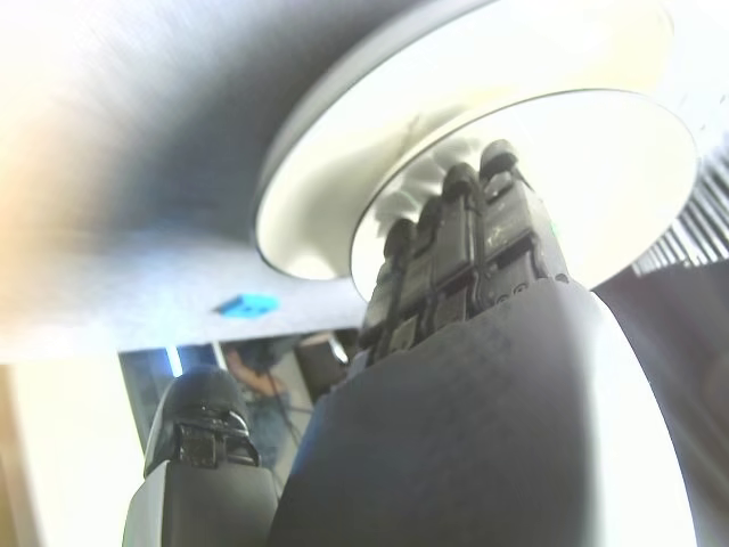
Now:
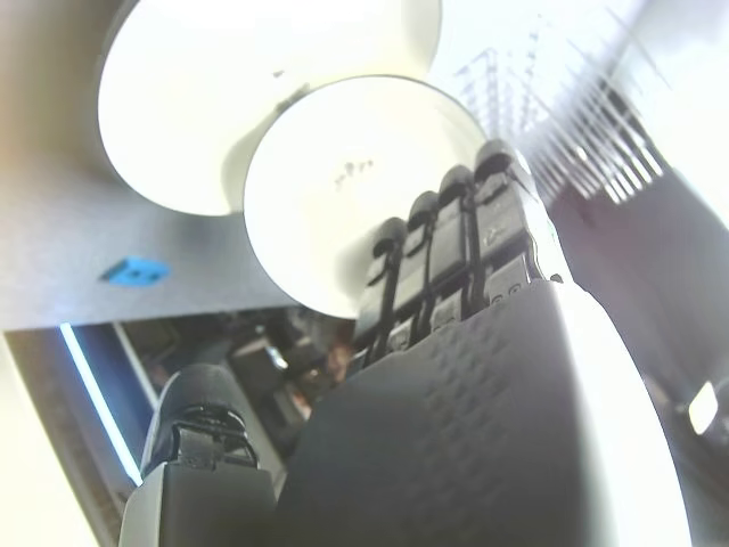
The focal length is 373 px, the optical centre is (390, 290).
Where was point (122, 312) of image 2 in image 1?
[225, 336]
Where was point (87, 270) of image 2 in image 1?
[202, 305]
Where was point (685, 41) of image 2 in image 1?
out of view
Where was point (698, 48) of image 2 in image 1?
out of view
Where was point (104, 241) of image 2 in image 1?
[225, 282]
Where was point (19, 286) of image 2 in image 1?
[138, 320]
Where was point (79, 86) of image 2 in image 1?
[236, 147]
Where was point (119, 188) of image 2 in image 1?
[251, 239]
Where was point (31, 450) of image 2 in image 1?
[123, 445]
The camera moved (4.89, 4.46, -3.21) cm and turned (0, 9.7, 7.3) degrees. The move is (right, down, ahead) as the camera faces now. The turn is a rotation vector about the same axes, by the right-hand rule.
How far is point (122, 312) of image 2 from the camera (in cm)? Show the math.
In image 1: (225, 336)
Lens distortion: small
Corrected for the turn = (225, 336) rotated by (0, -9.7, -7.3) degrees = (151, 367)
Disparity in y = 367 − 312 = 55 px
Pixels from centre = 367 − 290 = 77 px
Depth = (focal length × move down − pixels from centre × move ahead) ÷ disparity = (373 × 4.46 − 77 × (-3.21)) ÷ 55 = (1663.58 − (-247.17)) ÷ 55 = 1910.75 ÷ 55 = 34.7 cm
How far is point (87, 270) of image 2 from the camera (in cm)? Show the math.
In image 1: (202, 305)
Lens distortion: small
Corrected for the turn = (202, 305) rotated by (0, -9.7, -7.3) degrees = (119, 337)
Disparity in y = 337 − 270 = 67 px
Pixels from centre = 337 − 290 = 47 px
Depth = (focal length × move down − pixels from centre × move ahead) ÷ disparity = (373 × 4.46 − 47 × (-3.21)) ÷ 67 = (1663.58 − (-150.87)) ÷ 67 = 1814.45 ÷ 67 = 27.1 cm
